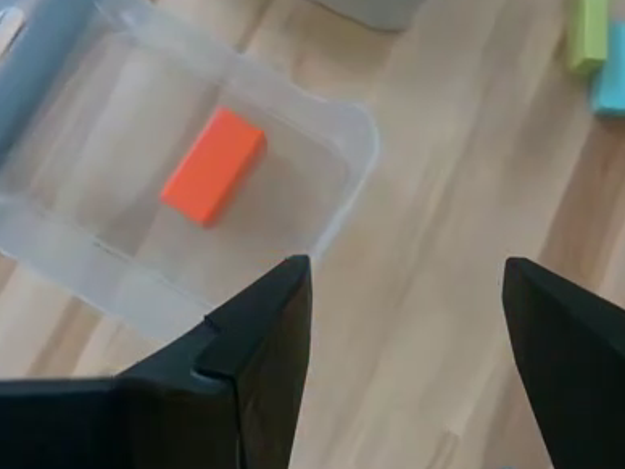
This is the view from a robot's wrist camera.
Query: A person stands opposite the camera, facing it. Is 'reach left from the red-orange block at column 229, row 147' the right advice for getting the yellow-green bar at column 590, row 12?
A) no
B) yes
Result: B
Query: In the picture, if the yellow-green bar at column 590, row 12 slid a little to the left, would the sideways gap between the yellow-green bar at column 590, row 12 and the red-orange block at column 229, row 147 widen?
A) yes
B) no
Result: B
